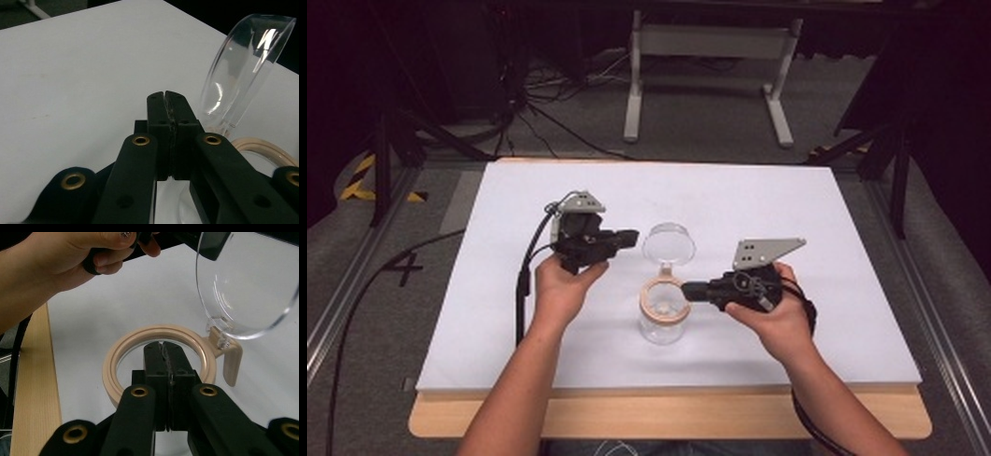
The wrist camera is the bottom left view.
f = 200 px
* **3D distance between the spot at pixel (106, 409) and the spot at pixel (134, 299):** 20.4 cm
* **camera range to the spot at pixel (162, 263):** 43.6 cm
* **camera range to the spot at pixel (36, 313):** 38.5 cm
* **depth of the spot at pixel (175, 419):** 7.6 cm
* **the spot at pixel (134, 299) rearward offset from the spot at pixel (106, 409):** 13.5 cm
